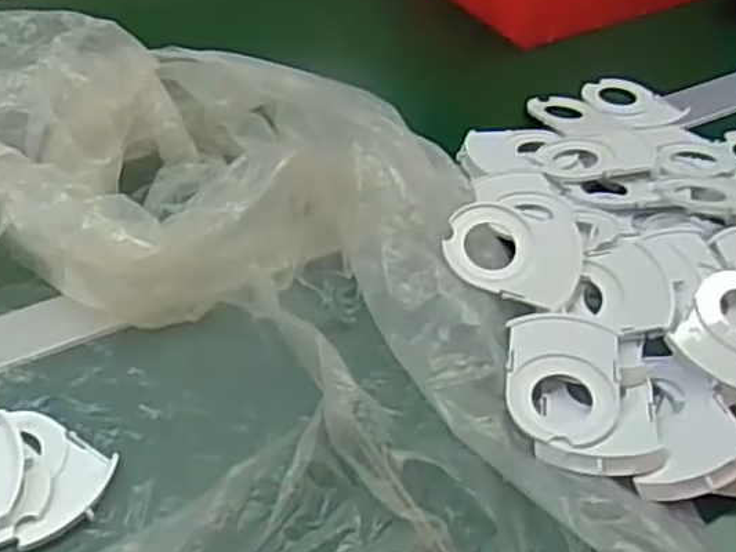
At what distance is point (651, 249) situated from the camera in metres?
0.510

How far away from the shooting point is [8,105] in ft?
1.687

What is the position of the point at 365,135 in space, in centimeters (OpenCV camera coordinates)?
(-0.2, -8.2, 50.7)

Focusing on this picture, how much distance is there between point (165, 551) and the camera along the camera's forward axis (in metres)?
0.389

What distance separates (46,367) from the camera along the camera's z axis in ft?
1.524

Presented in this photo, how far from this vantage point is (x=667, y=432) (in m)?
0.451

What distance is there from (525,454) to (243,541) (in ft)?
0.470

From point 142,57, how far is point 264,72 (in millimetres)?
77

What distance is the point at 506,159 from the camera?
608 mm

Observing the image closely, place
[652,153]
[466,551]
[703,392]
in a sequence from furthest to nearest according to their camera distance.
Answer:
[652,153]
[703,392]
[466,551]

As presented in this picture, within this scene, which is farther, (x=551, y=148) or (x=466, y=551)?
(x=551, y=148)

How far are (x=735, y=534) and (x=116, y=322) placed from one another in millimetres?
328

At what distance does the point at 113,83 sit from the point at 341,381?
0.245 meters

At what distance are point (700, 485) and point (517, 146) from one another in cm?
27.6

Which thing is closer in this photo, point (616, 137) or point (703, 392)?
point (703, 392)

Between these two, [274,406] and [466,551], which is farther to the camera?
[274,406]

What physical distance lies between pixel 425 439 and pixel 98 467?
0.161m

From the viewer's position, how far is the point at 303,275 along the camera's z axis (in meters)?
0.515

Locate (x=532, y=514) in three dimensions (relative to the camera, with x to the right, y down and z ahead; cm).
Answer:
(7.5, 11.0, 42.2)

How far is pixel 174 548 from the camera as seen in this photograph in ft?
1.279

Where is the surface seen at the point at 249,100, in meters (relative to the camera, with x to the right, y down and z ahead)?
(-0.079, -0.116, 0.570)

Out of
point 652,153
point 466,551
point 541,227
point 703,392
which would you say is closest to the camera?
point 466,551

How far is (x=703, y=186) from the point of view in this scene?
569mm
